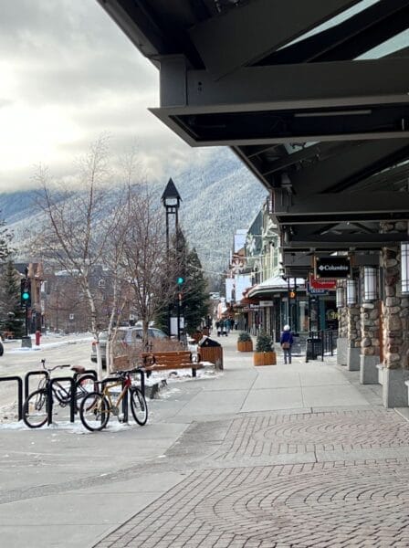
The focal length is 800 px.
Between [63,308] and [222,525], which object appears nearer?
[222,525]

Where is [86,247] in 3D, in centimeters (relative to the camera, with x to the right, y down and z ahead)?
(-277, -63, 1886)

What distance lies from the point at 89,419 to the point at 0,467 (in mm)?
4153

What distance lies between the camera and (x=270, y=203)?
11.8m

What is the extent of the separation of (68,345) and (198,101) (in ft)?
189

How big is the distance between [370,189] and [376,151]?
3.20 m

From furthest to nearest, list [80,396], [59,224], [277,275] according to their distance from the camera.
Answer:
1. [277,275]
2. [59,224]
3. [80,396]

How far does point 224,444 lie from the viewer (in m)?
11.6

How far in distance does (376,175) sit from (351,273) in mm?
5343

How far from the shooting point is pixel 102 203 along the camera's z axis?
2069 centimetres

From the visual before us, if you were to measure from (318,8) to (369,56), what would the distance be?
203 centimetres

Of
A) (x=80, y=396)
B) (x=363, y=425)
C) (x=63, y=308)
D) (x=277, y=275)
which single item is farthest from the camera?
(x=277, y=275)

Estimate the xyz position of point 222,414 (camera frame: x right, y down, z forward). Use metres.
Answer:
(0.33, 2.62, 15.03)

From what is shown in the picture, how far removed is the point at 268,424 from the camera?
13.4m

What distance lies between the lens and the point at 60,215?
19.7 m

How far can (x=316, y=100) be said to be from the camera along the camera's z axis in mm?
5688

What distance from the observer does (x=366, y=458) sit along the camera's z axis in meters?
9.85

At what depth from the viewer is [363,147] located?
1134cm

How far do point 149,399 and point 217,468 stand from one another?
25.9 ft

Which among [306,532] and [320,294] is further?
[320,294]

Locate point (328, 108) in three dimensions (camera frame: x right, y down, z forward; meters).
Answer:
(0.99, -1.32, 6.43)

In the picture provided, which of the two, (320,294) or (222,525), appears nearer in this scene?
(222,525)

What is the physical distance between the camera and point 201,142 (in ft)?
22.3
